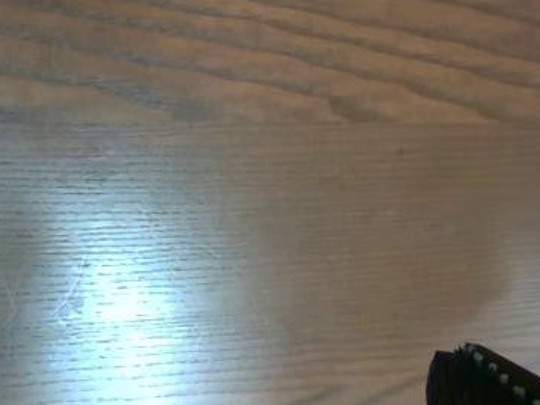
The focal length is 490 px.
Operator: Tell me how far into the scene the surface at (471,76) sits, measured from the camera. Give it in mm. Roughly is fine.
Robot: 274 mm.
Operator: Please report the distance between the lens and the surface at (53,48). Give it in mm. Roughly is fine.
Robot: 195 mm.
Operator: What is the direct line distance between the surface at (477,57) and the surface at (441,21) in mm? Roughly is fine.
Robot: 32 mm.
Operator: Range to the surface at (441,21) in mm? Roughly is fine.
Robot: 255 mm.
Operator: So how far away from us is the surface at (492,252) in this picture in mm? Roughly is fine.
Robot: 335 mm.
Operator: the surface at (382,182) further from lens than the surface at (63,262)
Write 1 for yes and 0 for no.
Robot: 1
